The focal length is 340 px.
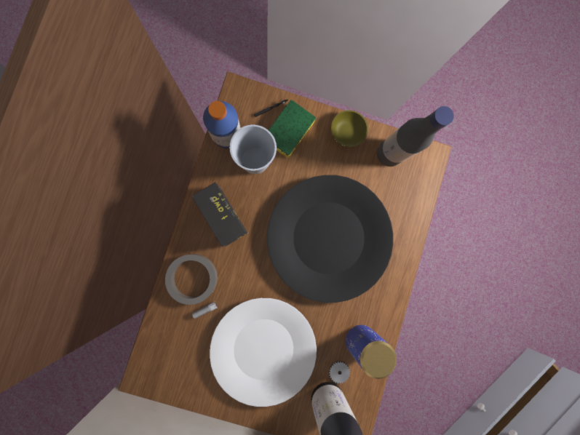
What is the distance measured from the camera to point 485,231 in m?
1.47

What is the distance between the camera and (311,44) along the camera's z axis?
111.0 centimetres

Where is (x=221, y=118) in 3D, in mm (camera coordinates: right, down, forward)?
(-120, -174, 598)

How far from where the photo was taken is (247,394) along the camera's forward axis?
0.68m

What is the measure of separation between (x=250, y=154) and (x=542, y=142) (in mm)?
1457

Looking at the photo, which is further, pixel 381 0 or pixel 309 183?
pixel 381 0

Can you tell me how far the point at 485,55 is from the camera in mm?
1523

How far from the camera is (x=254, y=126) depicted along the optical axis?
2.080ft

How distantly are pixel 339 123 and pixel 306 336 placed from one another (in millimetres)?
457

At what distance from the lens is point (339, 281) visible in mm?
716

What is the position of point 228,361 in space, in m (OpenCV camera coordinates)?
(-0.125, 0.293, 0.691)

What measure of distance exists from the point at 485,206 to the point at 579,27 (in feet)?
3.16

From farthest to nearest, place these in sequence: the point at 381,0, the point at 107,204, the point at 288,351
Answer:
the point at 381,0
the point at 107,204
the point at 288,351

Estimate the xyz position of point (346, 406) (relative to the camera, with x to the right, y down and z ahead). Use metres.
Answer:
(0.103, 0.342, 0.615)

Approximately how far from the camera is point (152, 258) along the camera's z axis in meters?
1.21

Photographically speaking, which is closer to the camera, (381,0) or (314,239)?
(314,239)

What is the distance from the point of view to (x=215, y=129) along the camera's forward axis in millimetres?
624

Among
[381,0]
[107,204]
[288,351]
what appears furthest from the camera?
[381,0]

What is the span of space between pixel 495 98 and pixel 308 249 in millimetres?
1323

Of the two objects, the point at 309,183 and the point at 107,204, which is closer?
the point at 309,183

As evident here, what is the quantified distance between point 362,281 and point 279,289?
0.18 meters

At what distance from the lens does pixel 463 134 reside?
149.2cm

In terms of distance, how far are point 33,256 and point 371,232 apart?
2.052ft
